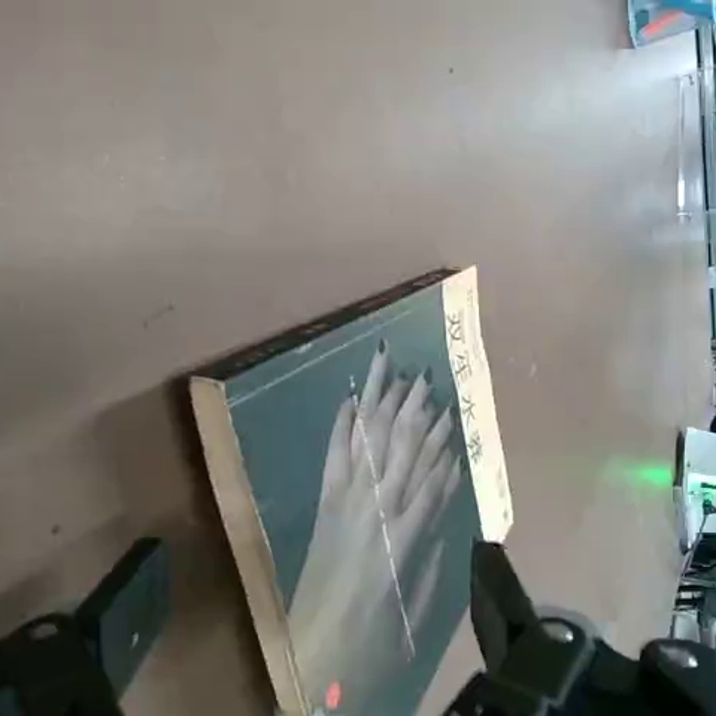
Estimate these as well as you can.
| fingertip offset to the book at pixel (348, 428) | 5mm right, 21mm up, 58mm forward. |
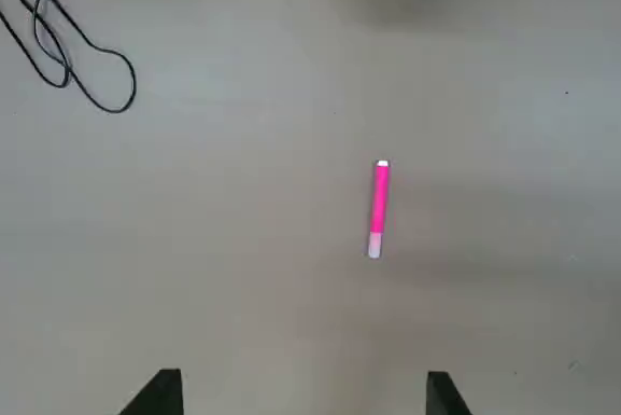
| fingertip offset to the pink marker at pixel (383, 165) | 73mm right, 100mm up, 412mm forward. |
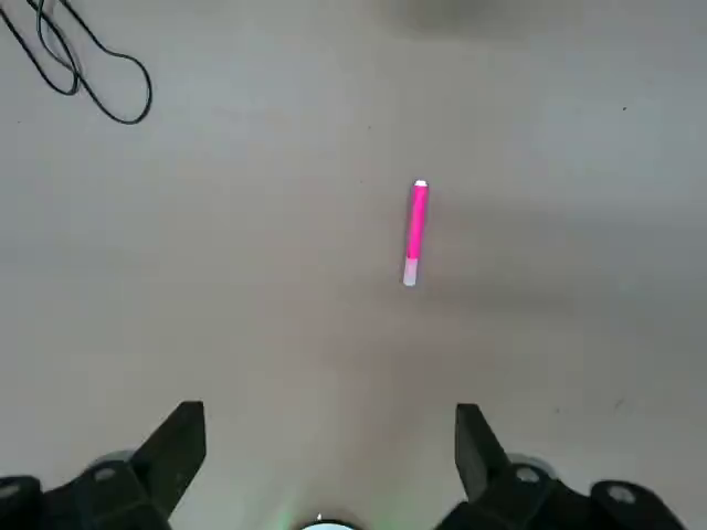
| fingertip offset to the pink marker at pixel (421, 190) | 81mm right, 101mm up, 379mm forward. |
